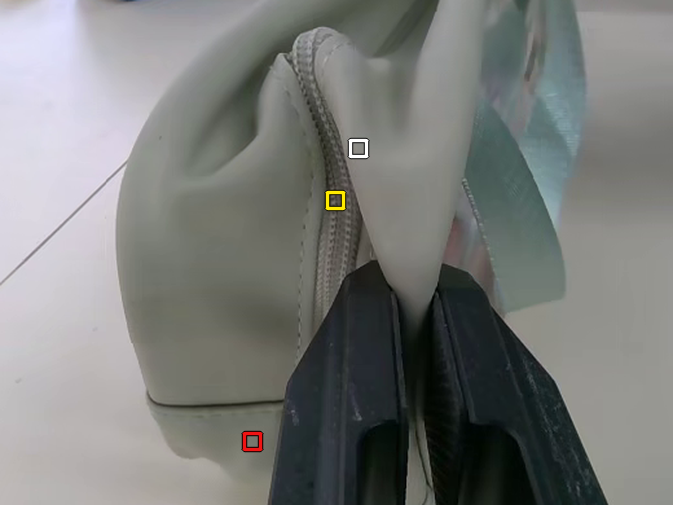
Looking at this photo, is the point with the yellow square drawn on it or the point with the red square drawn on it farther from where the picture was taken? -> the point with the red square drawn on it
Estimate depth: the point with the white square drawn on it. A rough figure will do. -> 0.08 m
